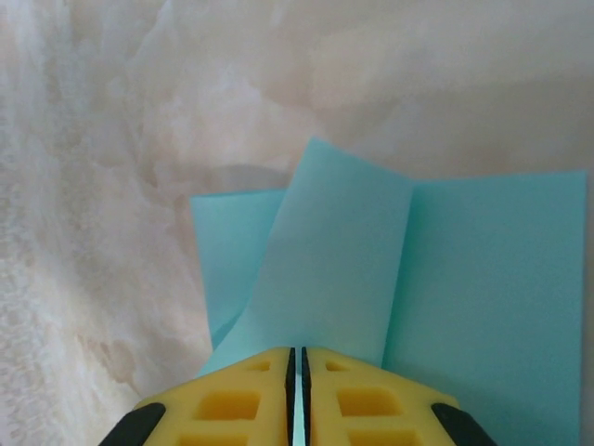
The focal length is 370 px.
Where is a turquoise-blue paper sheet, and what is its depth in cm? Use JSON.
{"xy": [446, 282], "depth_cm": 7.3}
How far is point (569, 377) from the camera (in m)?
0.063
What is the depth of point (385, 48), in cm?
7.4
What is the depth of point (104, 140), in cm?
16.1
